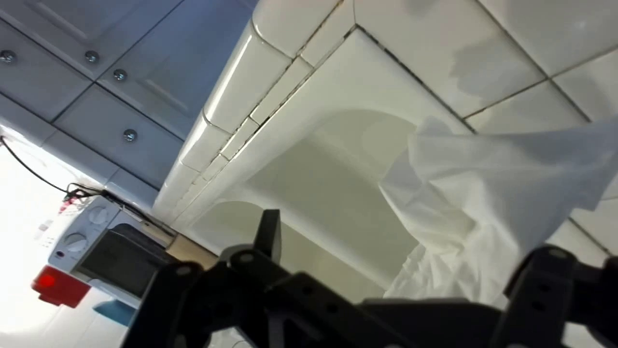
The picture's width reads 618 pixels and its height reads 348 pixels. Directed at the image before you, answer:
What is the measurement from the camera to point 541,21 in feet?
0.571

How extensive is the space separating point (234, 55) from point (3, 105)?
2.377ft

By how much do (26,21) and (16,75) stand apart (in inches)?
5.11

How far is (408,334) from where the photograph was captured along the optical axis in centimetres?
8.4

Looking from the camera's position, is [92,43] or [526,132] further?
[92,43]

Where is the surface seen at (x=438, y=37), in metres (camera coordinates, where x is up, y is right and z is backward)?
(0.080, 0.073, -0.204)

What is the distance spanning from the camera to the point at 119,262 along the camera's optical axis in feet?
2.988

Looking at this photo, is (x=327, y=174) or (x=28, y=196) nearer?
(x=327, y=174)

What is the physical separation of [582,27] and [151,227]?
92.2 cm

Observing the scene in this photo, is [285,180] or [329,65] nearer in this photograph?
[329,65]

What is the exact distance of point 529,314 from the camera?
0.081m

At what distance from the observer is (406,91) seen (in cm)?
24.4

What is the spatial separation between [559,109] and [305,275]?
0.198 metres

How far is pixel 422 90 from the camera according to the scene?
0.239m

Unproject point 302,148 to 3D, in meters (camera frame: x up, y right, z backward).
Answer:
(0.052, -0.017, -0.650)

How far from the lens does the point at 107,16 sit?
0.881m

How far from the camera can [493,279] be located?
14.2 centimetres
